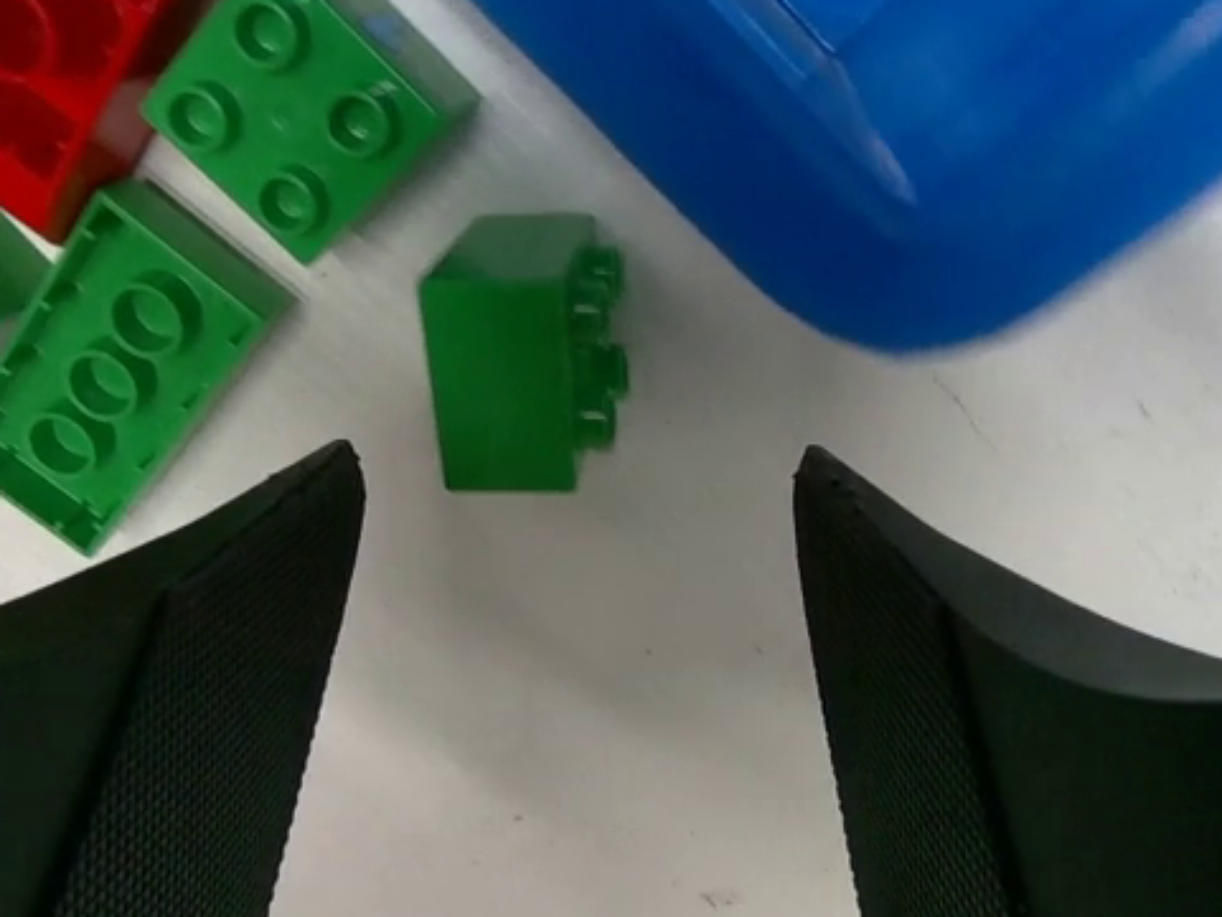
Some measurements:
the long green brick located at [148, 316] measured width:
3.2 cm
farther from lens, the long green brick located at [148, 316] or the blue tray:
the long green brick
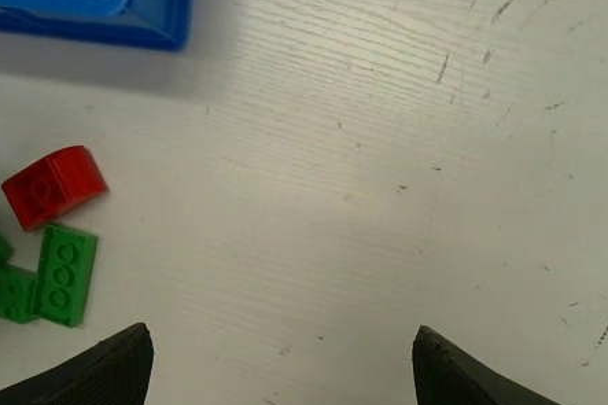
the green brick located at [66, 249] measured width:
3.6 cm
